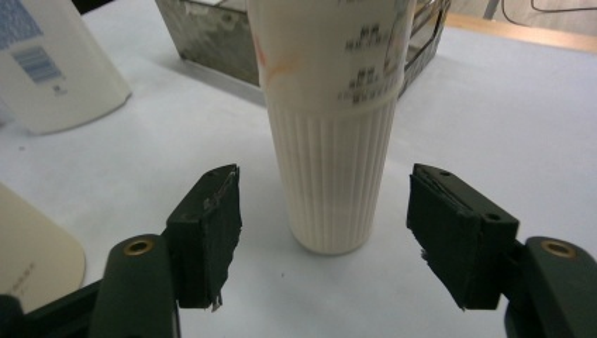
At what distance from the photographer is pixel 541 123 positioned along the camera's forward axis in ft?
0.81

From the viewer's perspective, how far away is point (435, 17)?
278 mm

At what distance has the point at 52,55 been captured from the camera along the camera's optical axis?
25.2cm

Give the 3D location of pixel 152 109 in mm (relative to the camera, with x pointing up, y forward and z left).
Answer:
(61, 305, 144)

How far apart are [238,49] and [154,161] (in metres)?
0.13

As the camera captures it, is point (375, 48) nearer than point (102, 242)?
Yes

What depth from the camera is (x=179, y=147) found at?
0.873 feet

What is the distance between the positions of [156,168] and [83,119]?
0.11 meters

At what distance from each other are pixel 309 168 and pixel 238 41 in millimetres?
191

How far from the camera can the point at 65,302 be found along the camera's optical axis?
6.4 cm

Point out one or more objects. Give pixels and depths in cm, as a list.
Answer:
- white bottle (48, 62): 25.3 cm
- basket (210, 35): 29.5 cm

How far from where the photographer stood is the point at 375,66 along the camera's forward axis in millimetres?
101

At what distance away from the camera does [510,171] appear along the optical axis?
22.0 cm

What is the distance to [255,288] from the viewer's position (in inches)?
7.14

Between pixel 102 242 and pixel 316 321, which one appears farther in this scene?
pixel 102 242

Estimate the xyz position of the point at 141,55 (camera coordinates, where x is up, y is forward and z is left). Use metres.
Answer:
(0.142, 0.378, 0.194)

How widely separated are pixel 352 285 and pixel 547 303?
0.13m
